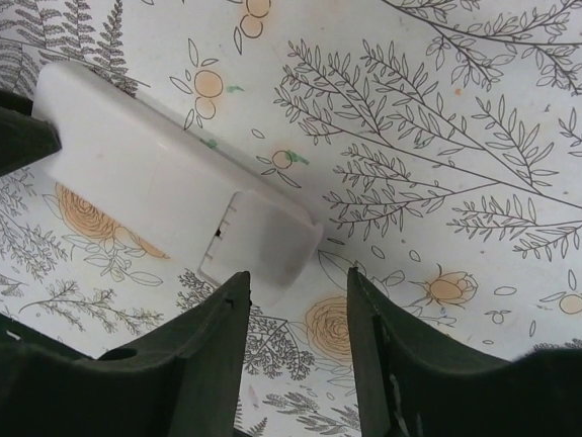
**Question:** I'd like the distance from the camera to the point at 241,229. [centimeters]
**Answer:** 16.9 cm

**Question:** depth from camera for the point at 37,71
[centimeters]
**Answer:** 18.7 cm

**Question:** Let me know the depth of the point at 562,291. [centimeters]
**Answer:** 15.4 cm

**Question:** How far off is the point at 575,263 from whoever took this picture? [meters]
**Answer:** 0.148 m

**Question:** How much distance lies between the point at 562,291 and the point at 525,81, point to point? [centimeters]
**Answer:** 8.4 cm

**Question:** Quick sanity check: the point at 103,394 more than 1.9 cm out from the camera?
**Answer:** yes

